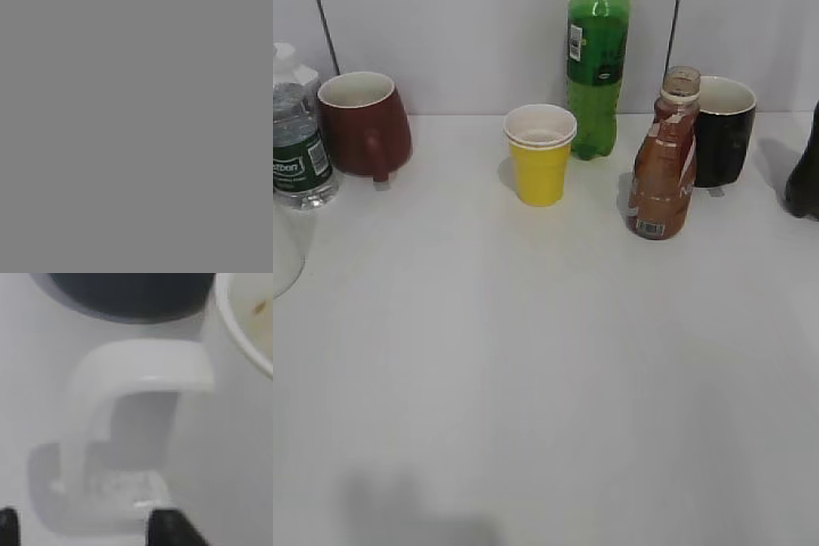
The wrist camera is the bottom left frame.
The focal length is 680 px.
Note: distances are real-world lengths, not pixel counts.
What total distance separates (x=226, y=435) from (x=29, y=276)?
0.170 meters

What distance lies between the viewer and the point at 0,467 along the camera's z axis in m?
0.219

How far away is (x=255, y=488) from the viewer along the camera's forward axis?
0.151 metres

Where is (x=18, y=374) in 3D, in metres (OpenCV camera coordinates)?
(-0.044, -0.013, 0.250)

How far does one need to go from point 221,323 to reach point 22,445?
102 millimetres

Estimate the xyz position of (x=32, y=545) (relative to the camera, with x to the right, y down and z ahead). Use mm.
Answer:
(-30, 40, 200)

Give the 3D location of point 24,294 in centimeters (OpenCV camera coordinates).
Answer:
(-4.8, -4.9, 28.5)

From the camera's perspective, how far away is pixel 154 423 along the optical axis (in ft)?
0.785

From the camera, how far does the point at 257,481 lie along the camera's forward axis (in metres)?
0.149

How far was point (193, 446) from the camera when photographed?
16.7cm

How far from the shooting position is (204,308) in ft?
0.949

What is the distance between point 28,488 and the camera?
21.4 cm

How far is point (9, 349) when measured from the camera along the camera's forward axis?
0.259 metres

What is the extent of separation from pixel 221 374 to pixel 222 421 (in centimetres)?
1.1

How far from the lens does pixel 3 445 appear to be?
0.225 m

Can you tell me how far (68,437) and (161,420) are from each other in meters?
0.077
